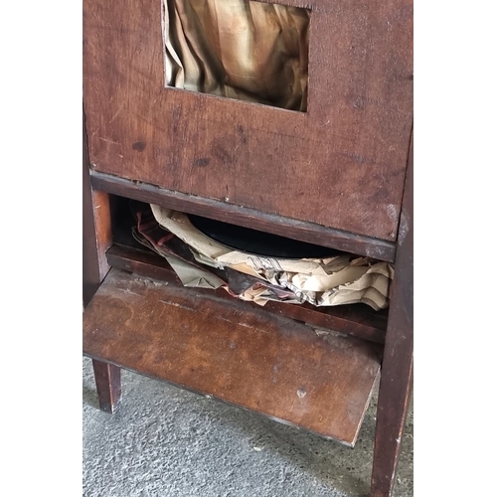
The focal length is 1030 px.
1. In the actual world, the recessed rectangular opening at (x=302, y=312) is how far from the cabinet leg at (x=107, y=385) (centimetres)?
33.0cm
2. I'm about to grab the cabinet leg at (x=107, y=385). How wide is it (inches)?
1.3in
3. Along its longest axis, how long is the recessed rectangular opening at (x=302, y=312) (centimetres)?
34.7cm
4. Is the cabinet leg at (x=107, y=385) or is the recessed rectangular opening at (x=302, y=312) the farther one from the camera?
the cabinet leg
